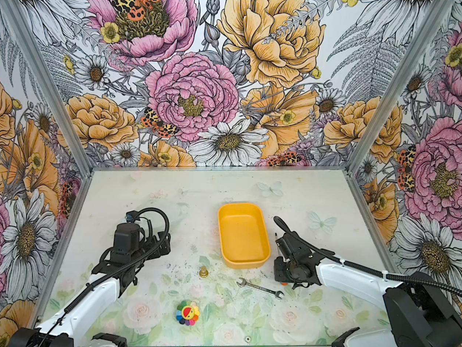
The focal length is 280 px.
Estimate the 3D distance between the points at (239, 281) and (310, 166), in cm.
67.2
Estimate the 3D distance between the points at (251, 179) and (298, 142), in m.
0.252
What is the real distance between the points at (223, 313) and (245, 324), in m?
0.070
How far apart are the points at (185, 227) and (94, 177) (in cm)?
48.5
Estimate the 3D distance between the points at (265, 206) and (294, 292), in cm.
35.8
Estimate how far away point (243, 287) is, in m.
0.898
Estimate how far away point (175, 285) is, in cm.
90.3
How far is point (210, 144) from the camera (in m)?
1.187
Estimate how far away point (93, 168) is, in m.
1.272
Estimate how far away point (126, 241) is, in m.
0.666
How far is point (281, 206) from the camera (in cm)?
111.1
